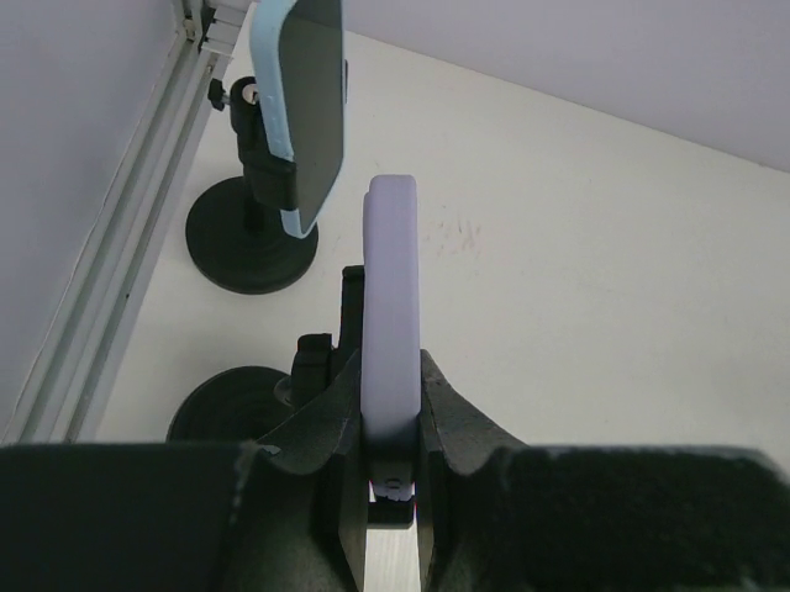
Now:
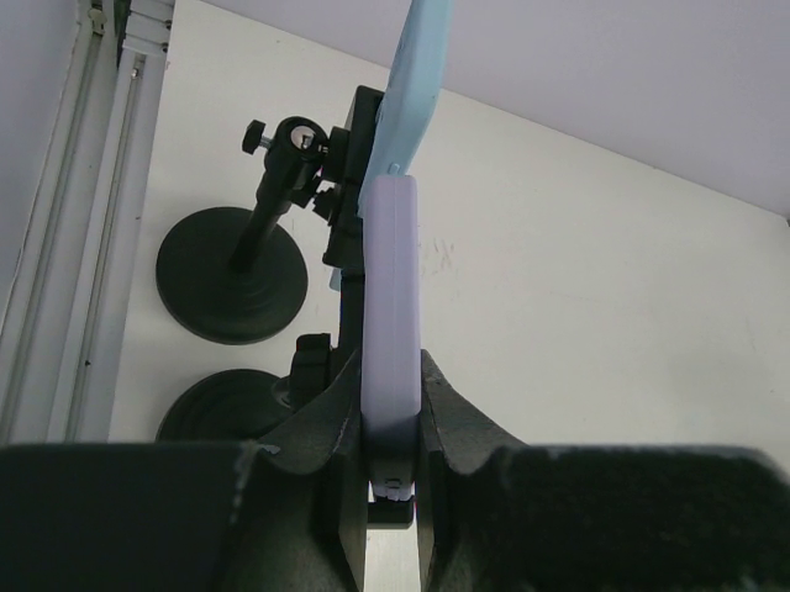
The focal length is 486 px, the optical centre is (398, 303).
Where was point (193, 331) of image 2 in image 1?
[206, 277]
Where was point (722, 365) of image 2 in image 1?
out of view
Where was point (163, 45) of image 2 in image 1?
[234, 44]
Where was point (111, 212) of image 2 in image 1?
[167, 179]
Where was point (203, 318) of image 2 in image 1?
[214, 267]
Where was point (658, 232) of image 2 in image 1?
[754, 235]
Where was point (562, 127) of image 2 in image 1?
[637, 117]
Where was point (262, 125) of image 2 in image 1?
[222, 84]
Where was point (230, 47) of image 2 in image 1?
hidden
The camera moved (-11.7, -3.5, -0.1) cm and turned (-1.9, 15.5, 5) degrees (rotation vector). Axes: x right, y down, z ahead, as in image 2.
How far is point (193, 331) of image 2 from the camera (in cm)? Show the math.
In image 1: (206, 277)
Lens distortion: small
Without the rotation = (206, 277) rotated by (1.9, -15.5, -5) degrees = (28, 281)
Shift in x = 28 - 193 = -165 px
Pixels from centre = 28 - 398 = -370 px
Depth = (focal length * move right - pixels from centre * move ahead) / shift = (486 * (-11.7) - (-370) * (-0.1)) / (-165) = (-5686.2 - 37) / (-165) = -5723.2 / (-165) = 34.7 cm
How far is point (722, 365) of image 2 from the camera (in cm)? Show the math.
In image 1: out of view, so can't triangulate
Depth ~ 65.5 cm
